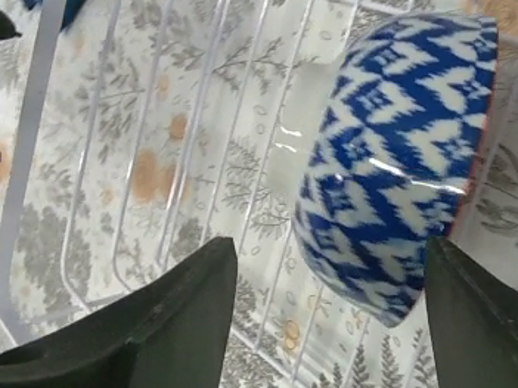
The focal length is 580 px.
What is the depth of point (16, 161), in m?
0.296
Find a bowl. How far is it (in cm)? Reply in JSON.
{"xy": [387, 176], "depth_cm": 15.5}
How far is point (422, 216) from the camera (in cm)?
15.0
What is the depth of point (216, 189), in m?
0.372
